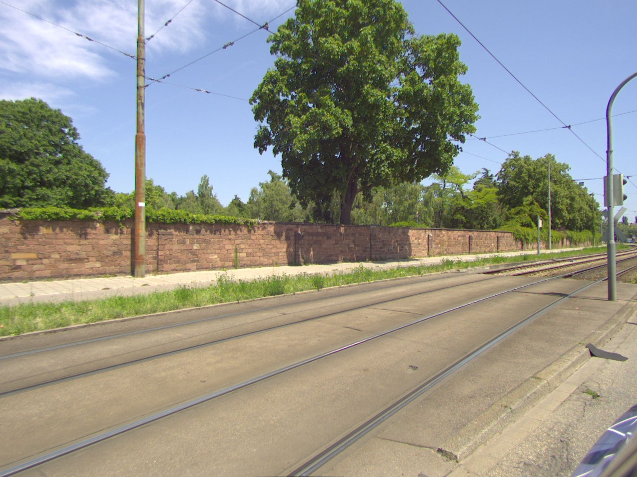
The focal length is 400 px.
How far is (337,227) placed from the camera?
21163 mm

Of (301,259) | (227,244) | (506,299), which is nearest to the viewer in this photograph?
(506,299)

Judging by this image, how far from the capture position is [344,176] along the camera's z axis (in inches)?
766

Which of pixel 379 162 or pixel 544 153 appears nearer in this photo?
pixel 379 162

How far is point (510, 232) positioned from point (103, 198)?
49552 mm

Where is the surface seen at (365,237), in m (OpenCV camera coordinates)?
(2.68, -0.08, 22.98)

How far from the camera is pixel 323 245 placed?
20.5 meters

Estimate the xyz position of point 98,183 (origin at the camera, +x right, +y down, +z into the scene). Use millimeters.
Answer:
(-27597, -6638, 48377)

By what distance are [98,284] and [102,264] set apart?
1877 mm

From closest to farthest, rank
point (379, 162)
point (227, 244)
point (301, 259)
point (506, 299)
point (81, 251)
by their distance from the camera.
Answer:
point (506, 299)
point (81, 251)
point (227, 244)
point (301, 259)
point (379, 162)

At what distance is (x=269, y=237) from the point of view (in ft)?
58.1

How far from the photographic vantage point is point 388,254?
81.6 feet

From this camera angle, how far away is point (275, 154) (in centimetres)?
2056

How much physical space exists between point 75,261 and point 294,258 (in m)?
9.42

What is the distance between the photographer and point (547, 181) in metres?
67.4

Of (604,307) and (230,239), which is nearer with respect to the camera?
(604,307)

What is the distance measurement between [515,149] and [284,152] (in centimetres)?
7159

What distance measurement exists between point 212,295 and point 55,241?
20.2 feet

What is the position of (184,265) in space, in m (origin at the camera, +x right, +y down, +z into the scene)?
(-5.05, 0.98, 14.64)

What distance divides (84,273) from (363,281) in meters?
8.83

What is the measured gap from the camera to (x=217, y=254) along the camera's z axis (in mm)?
15790

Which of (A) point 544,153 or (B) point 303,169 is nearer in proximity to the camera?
(B) point 303,169

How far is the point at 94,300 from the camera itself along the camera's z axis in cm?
795
